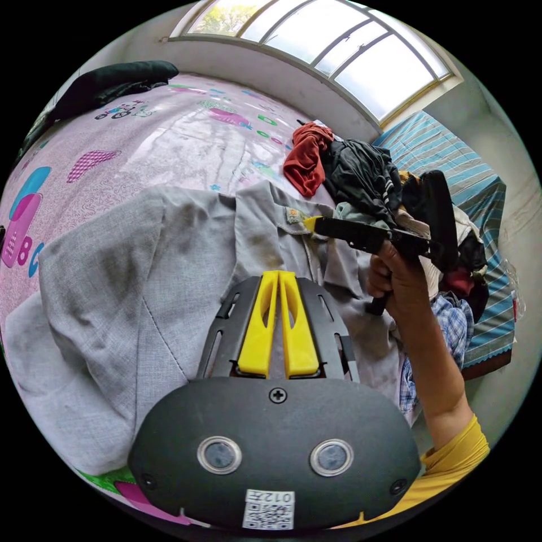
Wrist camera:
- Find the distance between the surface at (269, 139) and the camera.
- 0.448 m
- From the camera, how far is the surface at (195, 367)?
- 0.115 m
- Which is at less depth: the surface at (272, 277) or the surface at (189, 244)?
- the surface at (272, 277)
